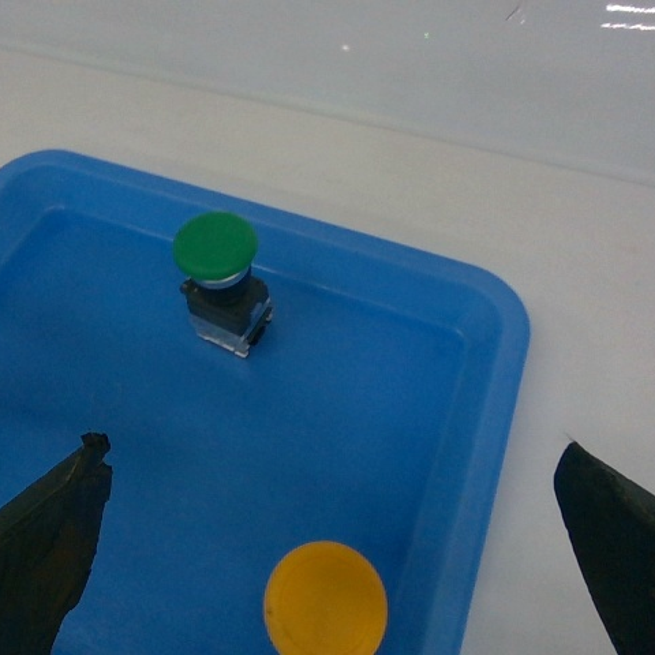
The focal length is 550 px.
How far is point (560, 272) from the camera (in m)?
0.330
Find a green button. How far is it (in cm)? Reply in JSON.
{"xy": [214, 246], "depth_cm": 24.6}
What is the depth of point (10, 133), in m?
0.423
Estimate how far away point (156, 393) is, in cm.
29.4
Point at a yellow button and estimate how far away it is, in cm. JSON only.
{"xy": [325, 598], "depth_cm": 17.1}
